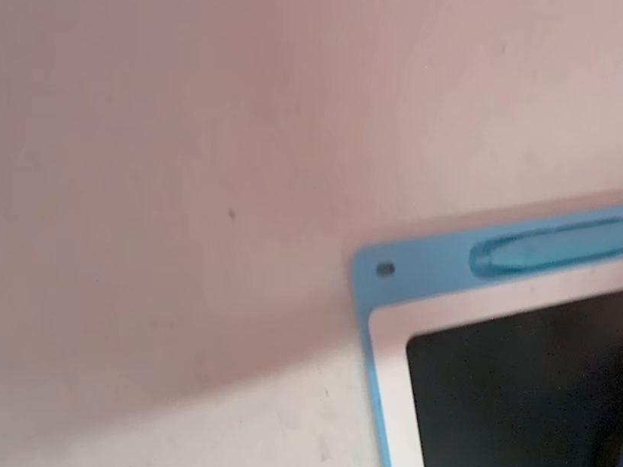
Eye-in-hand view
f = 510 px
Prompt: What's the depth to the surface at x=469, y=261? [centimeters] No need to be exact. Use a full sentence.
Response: Relative to the camera, the surface at x=469, y=261 sits at a depth of 14 cm.

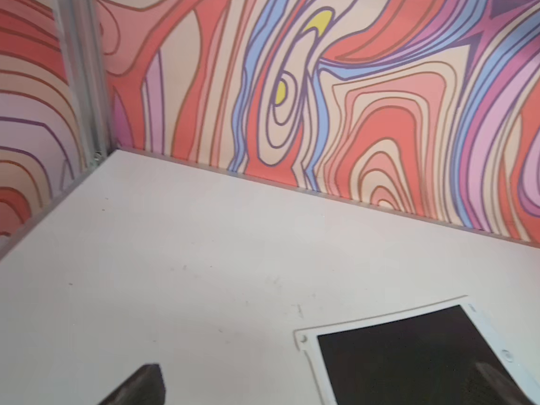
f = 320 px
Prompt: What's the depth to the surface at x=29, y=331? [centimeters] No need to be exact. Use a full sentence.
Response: Relative to the camera, the surface at x=29, y=331 sits at a depth of 30 cm.

